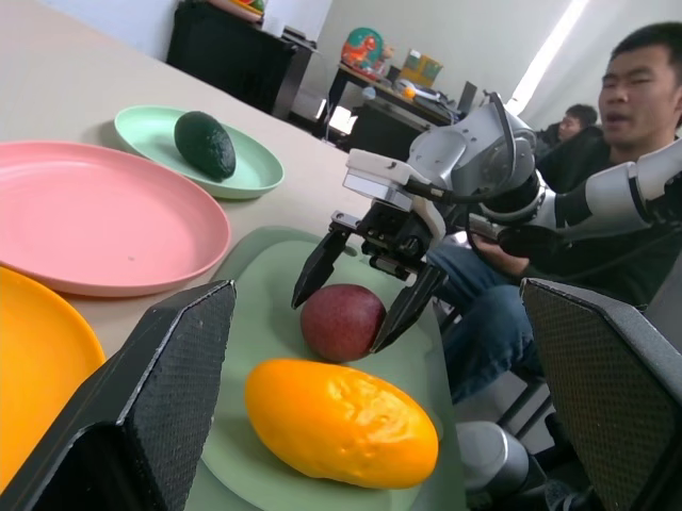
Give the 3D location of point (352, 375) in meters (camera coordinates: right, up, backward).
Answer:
(0.006, -0.063, -0.225)

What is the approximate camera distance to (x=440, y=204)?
0.983 feet

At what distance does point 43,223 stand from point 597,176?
18.89 inches

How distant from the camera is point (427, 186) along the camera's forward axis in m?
0.286

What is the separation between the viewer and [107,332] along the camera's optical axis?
0.248 meters

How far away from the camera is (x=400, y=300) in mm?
303

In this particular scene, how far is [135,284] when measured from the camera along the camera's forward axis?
263 mm

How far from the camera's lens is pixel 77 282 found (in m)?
0.245

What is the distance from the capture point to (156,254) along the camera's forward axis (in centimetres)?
31.5

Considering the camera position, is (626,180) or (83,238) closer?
(83,238)

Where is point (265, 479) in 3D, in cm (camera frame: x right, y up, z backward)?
(-3.8, -11.2, -20.9)

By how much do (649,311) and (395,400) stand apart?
0.240 m

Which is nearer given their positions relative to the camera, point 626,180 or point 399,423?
point 399,423

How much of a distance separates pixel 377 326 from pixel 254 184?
27.2 cm

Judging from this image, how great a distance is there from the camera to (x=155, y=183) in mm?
388

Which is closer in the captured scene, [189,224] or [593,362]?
[593,362]

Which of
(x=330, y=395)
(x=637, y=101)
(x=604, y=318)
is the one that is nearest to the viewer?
(x=604, y=318)

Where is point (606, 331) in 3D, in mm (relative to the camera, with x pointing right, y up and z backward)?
(45, -13, -71)

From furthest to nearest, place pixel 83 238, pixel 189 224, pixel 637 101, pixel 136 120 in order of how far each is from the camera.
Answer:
1. pixel 637 101
2. pixel 136 120
3. pixel 189 224
4. pixel 83 238

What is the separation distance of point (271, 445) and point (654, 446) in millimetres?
174

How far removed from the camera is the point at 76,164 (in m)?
0.368

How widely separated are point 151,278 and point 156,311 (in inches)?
9.39

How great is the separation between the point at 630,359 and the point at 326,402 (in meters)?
0.159
